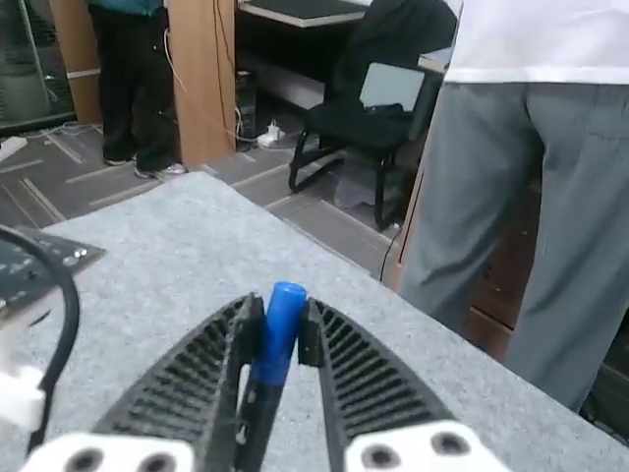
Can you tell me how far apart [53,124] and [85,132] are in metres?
0.301

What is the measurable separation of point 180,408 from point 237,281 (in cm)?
44.0

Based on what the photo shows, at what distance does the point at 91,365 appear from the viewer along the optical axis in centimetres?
41.7

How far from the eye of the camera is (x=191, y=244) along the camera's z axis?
0.556m

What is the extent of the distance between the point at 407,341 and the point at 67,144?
77.82 inches

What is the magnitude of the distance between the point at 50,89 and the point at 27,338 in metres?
2.145

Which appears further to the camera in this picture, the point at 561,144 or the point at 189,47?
the point at 189,47

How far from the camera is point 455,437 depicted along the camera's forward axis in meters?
0.075

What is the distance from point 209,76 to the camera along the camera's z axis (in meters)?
1.801

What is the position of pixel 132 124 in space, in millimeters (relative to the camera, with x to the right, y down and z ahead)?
(-730, -443, 1843)

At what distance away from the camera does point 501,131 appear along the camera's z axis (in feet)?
2.078

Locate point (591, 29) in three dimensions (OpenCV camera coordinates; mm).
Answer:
(310, -223, 491)

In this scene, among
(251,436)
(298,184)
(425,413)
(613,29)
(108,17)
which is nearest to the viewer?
(425,413)

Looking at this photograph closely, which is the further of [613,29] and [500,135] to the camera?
[500,135]

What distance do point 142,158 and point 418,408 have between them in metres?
1.912

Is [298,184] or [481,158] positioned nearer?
[481,158]

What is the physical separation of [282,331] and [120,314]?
39.2 cm

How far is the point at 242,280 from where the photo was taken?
0.520 metres

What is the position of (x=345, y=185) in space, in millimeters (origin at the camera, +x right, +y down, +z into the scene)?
(146, -190, 1810)

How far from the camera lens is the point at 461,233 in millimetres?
754

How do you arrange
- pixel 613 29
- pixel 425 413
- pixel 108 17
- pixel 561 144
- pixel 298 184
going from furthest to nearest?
pixel 298 184 > pixel 108 17 > pixel 561 144 > pixel 613 29 > pixel 425 413

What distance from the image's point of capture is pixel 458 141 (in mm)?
684

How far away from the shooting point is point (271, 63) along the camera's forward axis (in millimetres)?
2283
